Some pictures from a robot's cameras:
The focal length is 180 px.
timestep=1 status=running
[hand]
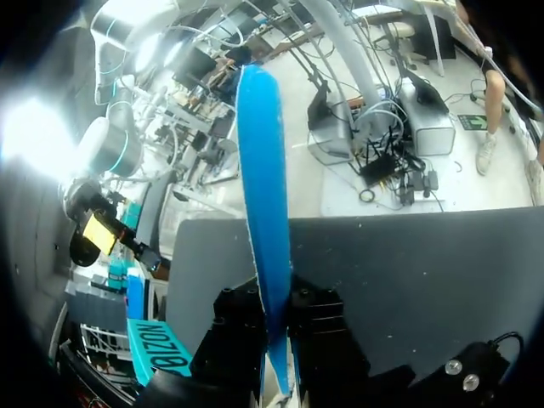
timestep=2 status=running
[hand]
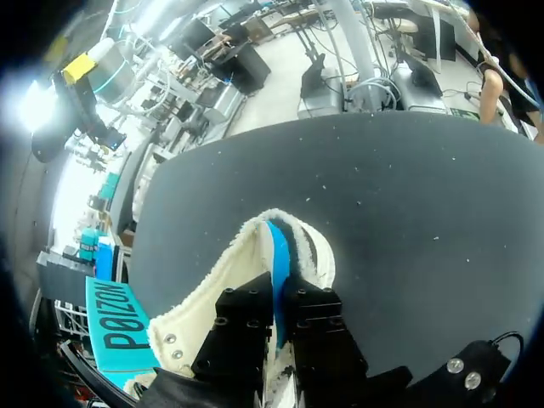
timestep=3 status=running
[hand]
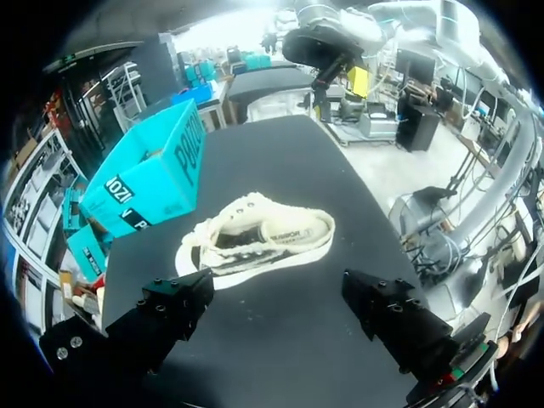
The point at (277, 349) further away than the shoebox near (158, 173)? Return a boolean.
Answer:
false
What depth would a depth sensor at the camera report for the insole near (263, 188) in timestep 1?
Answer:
roughly 5.9 cm
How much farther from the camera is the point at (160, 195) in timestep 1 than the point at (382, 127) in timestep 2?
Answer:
90.4 cm
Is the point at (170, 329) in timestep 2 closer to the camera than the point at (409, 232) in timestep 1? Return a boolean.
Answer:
true
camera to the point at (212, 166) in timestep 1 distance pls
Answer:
roughly 216.6 cm
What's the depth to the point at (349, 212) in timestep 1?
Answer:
roughly 87.6 cm
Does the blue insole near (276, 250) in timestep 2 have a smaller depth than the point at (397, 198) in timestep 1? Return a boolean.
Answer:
true
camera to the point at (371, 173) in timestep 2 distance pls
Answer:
roughly 14.1 cm
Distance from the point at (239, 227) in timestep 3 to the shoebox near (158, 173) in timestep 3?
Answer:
roughly 18.4 cm
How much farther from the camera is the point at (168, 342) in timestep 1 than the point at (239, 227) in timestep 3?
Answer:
8.2 cm
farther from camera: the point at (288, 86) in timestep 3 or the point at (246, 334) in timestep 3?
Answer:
the point at (288, 86) in timestep 3
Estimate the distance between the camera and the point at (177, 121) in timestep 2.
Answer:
roughly 239.8 cm
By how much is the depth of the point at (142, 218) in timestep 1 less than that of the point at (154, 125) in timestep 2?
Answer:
104.6 cm
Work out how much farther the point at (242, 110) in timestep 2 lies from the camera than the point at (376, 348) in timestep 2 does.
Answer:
roughly 164.1 cm
